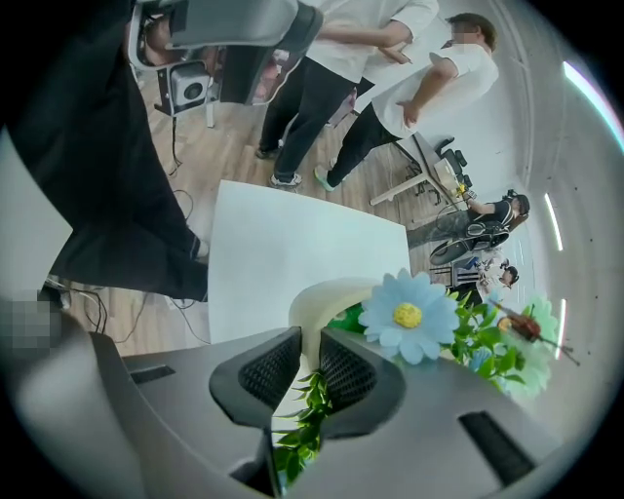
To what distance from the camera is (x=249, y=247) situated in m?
0.274

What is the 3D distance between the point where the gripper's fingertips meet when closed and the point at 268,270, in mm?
197

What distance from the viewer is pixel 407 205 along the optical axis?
2.169 m

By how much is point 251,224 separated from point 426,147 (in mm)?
1981

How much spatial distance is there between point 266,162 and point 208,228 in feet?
2.413

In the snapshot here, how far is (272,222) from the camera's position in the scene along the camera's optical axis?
300 millimetres

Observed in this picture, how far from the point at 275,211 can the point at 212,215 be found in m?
0.883

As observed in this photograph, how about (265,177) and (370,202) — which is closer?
(265,177)

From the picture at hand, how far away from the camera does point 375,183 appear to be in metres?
1.801

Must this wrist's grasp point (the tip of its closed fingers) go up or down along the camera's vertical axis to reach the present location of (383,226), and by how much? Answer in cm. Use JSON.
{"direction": "up", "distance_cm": 14.0}

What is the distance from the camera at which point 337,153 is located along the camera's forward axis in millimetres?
1527

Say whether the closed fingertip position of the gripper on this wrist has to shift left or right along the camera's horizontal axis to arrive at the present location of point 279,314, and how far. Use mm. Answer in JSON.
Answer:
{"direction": "left", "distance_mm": 61}

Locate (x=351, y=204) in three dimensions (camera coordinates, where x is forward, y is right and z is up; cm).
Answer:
(151.3, 42.0, 52.2)

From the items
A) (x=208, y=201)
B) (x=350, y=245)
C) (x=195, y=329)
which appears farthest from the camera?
(x=208, y=201)

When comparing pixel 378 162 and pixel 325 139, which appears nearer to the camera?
pixel 325 139

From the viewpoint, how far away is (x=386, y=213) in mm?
1820

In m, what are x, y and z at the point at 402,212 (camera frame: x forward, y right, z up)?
(2.045, 1.398, 0.618)

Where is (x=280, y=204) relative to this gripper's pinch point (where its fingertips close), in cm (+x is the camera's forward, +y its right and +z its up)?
(20.5, -6.4, 16.0)

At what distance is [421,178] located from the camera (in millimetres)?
1074

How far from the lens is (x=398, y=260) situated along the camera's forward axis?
477 millimetres

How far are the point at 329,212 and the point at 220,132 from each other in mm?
1455

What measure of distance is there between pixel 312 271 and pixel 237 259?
16.0cm

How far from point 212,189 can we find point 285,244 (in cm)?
102.0

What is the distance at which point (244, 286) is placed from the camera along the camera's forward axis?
26.1cm

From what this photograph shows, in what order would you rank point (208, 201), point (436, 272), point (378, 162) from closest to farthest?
point (208, 201), point (378, 162), point (436, 272)

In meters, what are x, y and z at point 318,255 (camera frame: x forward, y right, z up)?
(0.339, 0.013, -0.008)

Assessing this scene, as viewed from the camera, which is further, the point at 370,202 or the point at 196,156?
the point at 370,202
